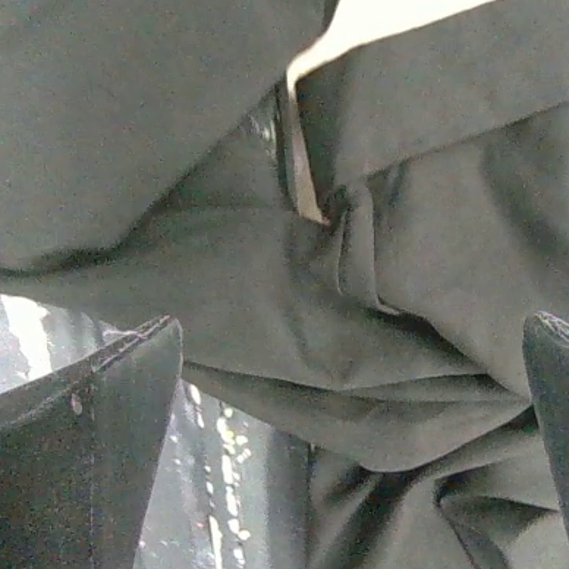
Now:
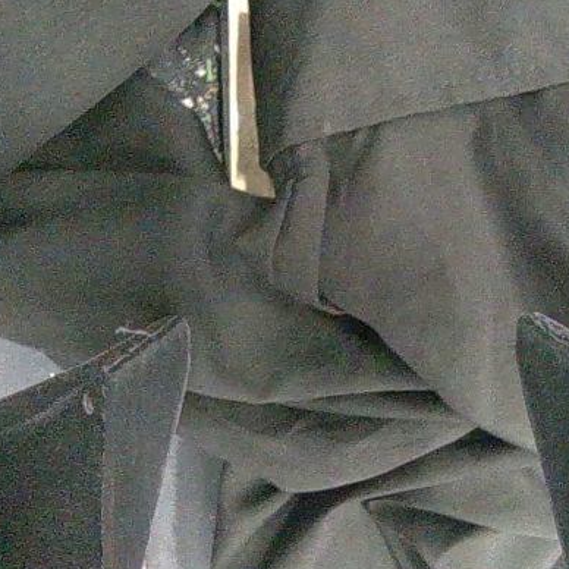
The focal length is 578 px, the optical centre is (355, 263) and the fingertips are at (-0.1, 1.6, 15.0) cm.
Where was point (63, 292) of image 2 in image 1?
[181, 303]
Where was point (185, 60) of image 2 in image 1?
[255, 128]
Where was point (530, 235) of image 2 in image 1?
[537, 233]
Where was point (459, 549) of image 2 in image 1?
[529, 535]
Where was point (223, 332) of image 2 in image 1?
[306, 331]
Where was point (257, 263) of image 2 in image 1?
[327, 275]
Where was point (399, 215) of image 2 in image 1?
[432, 229]
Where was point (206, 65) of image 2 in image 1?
[270, 131]
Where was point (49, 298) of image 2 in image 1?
[173, 307]
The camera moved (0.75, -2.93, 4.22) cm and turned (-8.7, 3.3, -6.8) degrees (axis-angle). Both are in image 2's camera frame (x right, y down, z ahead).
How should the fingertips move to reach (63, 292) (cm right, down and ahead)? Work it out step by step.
In image 1: (181, 303)
Lens distortion: small
Corrected for the turn = (181, 303) rotated by (8.7, -3.3, 6.8) degrees = (145, 192)
Parallax in y = 192 - 292 = -100 px
Pixels from centre = 192 - 263 = -71 px
Depth = (focal length * move down - pixels from centre * move ahead) / parallax = (578 * (-2.93) - (-71) * 4.22) / (-100) = (-1693.54 - (-299.62)) / (-100) = -1393.92 / (-100) = 13.9 cm
Right of the camera = (x - centre x) * depth / focal length = (63 - 355) * 13.9 / 578 = -7.0 cm
Down from the camera = (y - centre y) * depth / focal length = (292 - 263) * 13.9 / 578 = 0.7 cm
From the fingertips = (right, down, depth) - fingertips = (-7.0, 0.7, 13.9) - (-0.1, 1.6, 15.0) = (-6.9, -0.9, -1.1) cm
Between the fingers? no
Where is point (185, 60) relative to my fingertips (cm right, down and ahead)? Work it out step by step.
In image 1: (255, 128)
Lens distortion: small
Corrected for the turn = (255, 128) rotated by (8.7, -3.3, 6.8) degrees = (238, 15)
Parallax in x = 238 - 185 = 53 px
Pixels from centre = 238 - 355 = -117 px
Depth = (focal length * move right - pixels from centre * move ahead) / parallax = (578 * 0.75 - (-117) * 4.22) / 53 = (433.5 - (-493.74)) / 53 = 927.24 / 53 = 17.5 cm
Right of the camera = (x - centre x) * depth / focal length = (185 - 355) * 17.5 / 578 = -5.1 cm
Down from the camera = (y - centre y) * depth / focal length = (60 - 263) * 17.5 / 578 = -6.1 cm
From the fingertips = (right, down, depth) - fingertips = (-5.1, -6.1, 17.5) - (-0.1, 1.6, 15.0) = (-5.0, -7.7, 2.5) cm
Between the fingers? no
